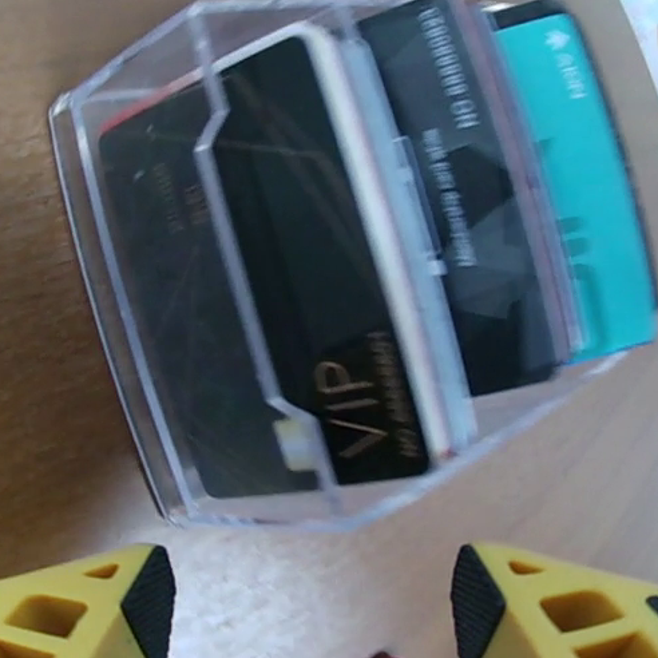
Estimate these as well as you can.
Q1. If a card slides sideways across the lens and the credit cards at [348, 305] is still visible after the teal card at [589, 183] is hidden, which side did the card come from, right or left?
A1. right

Q2. If you swept your eyes down from the top edge of the picture, which of the credit cards at [348, 305] or the teal card at [589, 183] would you come to first?
A2. the teal card

Q3. Suppose the teal card at [589, 183] gets flicked horizontally so it crosses the whole picture before leaving. Does it go right or left?
A3. left

